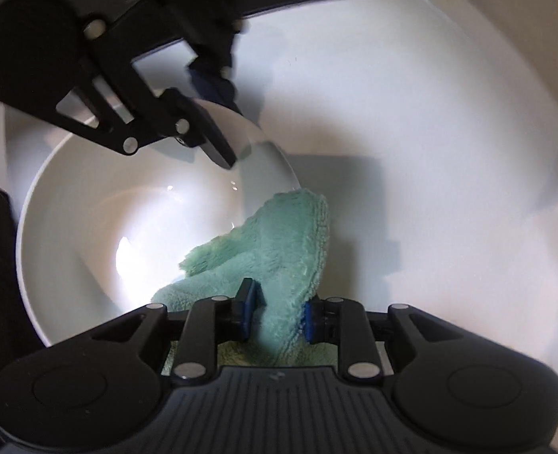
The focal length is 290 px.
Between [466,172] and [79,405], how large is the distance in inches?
13.30

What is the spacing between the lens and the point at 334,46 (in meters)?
0.283

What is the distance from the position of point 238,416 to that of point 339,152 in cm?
23.9

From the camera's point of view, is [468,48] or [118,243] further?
[468,48]

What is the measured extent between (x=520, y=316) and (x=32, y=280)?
44.4cm

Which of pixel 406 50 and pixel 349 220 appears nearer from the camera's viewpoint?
pixel 349 220

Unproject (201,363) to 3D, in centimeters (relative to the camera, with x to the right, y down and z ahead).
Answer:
(-1.7, 3.0, 5.9)

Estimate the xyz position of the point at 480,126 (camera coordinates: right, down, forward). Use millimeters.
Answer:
(245, -118, 280)

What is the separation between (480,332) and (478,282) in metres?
0.051

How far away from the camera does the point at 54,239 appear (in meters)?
0.171

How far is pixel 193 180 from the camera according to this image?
0.717 feet

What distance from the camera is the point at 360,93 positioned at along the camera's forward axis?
0.270m

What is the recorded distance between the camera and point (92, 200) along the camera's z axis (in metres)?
0.195

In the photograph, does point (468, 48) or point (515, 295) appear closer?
point (515, 295)

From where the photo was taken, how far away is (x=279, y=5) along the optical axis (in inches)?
11.43

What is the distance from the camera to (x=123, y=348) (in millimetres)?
59

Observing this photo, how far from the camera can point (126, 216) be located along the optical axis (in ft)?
0.698

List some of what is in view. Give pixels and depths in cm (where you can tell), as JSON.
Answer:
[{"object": "bowl", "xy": [86, 211], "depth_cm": 19.2}, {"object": "cloth", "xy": [269, 251]}]
